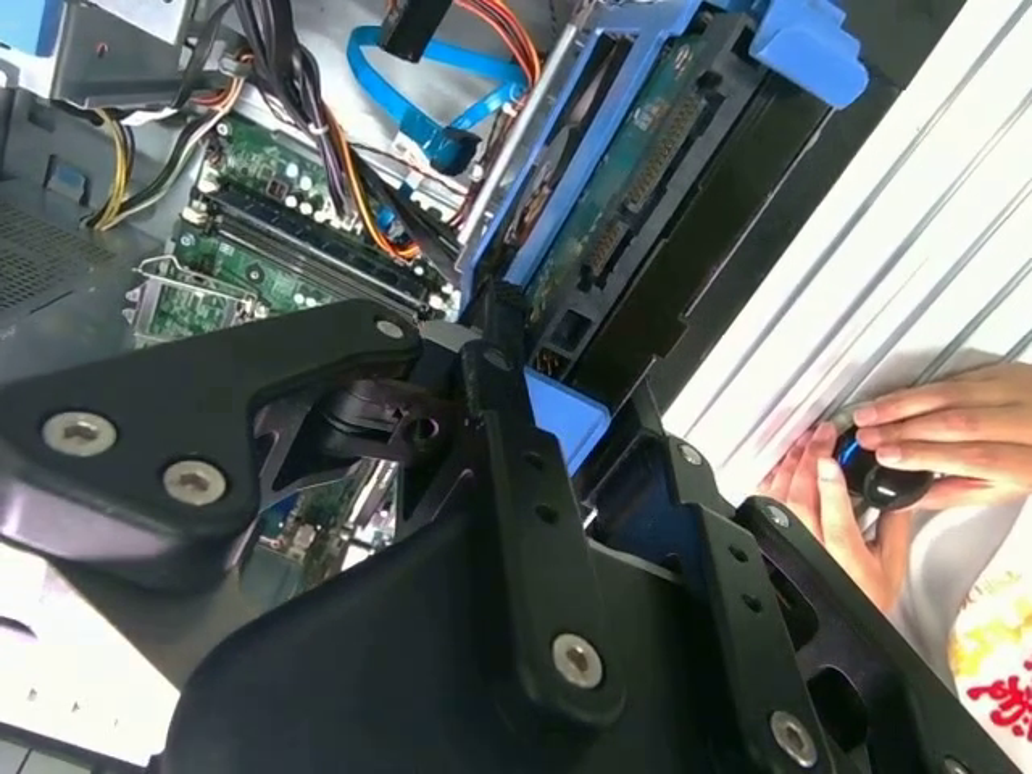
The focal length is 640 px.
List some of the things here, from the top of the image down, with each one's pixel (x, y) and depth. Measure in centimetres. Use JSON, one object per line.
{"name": "green motherboard", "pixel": [262, 234], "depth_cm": 37.5}
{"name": "green motherboard", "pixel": [305, 540], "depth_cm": 45.3}

